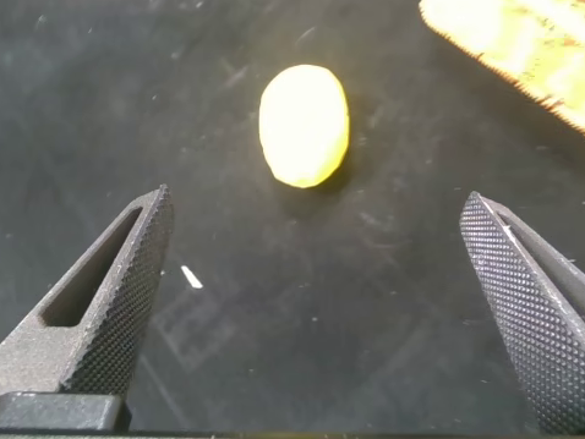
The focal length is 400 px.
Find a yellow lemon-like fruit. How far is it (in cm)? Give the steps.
Position in the image: (305, 119)
Edges: (304, 65), (304, 187)
Apparent span = 187 - 65 = 122 px
Real span ~ 8.5 cm
Distance = focal length * real span / apparent span = 400 * 8.5 / 122 = 27.9 cm
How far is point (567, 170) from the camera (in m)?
0.261
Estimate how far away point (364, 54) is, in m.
0.311
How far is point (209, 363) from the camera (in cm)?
27.9
